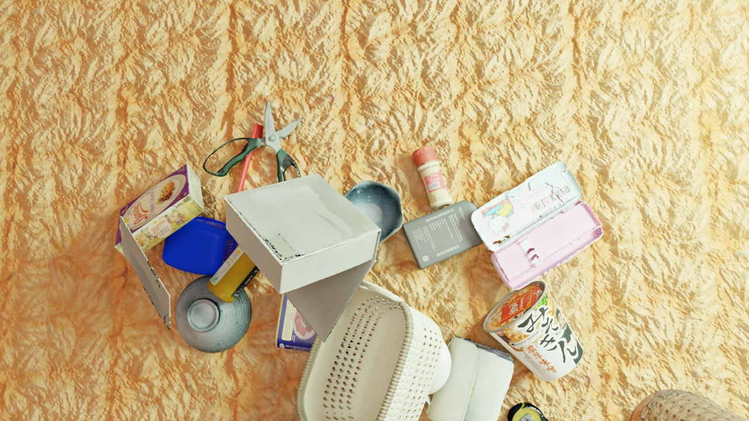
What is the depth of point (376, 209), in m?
0.901
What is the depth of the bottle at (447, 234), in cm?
92.2
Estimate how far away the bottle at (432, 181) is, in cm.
93.7
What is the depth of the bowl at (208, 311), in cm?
92.0
